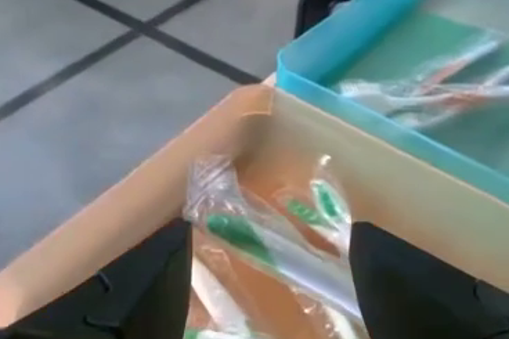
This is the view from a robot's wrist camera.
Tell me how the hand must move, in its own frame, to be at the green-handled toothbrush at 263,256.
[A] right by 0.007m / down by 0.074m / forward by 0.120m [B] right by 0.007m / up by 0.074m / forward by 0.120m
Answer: A
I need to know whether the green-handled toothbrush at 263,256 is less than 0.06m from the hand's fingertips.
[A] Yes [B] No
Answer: B
